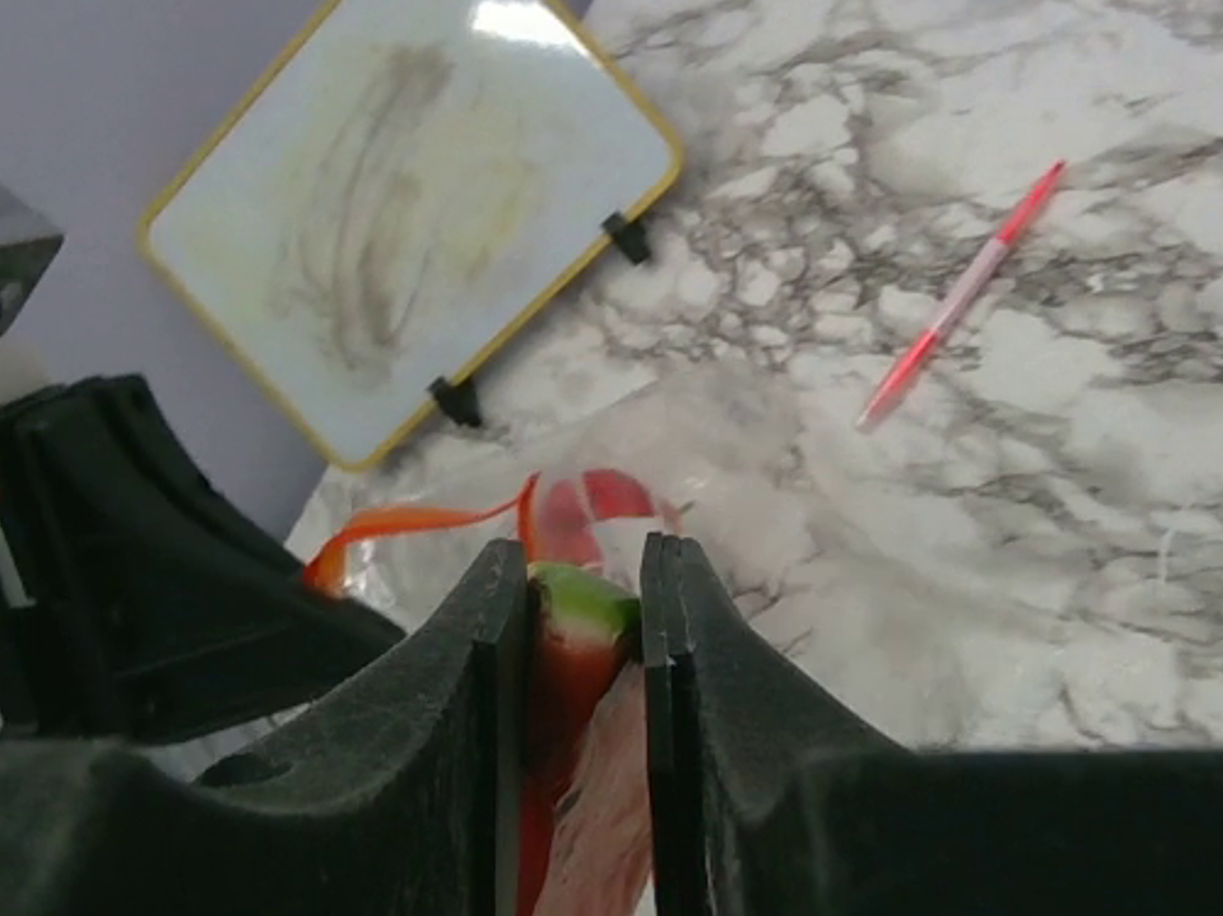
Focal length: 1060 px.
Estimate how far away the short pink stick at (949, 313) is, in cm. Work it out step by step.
Actual size ≈ 14.3 cm
Edges: (865, 426), (1063, 162)
Size in the image = √((1063 - 865)² + (426 - 162)²) = 330 px
Distance from the camera = focal length · actual size / size in the image = 1060 · 14.3 / 330 = 45.9 cm
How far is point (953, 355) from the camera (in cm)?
45.8
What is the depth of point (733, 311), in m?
0.551
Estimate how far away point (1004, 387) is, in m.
0.435
